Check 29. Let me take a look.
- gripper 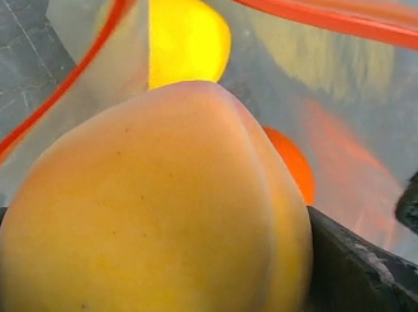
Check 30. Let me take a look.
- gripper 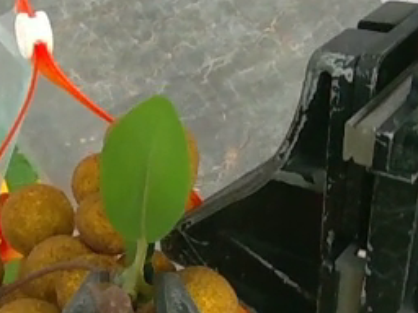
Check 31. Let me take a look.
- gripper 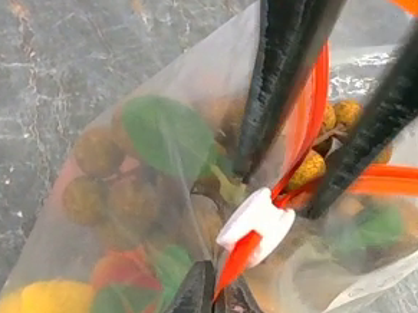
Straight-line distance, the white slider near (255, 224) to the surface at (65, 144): 300 millimeters.
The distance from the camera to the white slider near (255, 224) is 129 millimeters.
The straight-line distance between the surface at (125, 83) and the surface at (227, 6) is 144 millimeters.
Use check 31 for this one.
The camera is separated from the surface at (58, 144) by 404 millimeters.
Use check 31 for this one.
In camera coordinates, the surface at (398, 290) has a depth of 393 millimeters.
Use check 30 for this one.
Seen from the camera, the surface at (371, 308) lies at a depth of 163 millimeters.
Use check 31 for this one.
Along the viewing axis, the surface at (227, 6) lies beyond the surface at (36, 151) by 138 millimeters.
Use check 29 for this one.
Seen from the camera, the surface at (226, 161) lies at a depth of 107 millimeters.
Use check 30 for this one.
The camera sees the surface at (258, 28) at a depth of 633 millimeters.
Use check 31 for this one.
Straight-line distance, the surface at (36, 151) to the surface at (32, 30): 120 millimeters.
